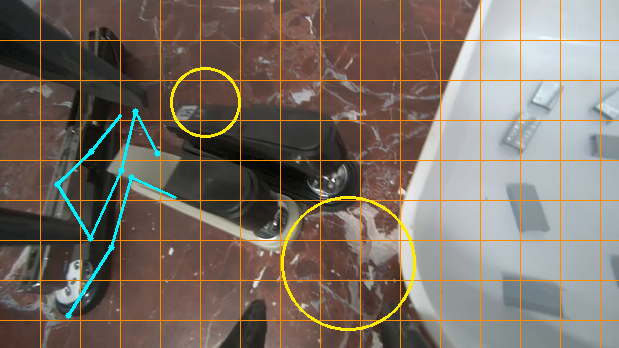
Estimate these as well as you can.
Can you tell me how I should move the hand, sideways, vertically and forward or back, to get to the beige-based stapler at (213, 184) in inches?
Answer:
Left 2.2 inches, up 0.8 inches, forward 2.2 inches
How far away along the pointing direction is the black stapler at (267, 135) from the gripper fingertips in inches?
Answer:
2.8 inches
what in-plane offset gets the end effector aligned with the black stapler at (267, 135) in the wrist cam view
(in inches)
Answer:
Left 1.1 inches, up 1.6 inches
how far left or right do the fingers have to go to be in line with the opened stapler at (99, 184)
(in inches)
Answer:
Left 7.5 inches
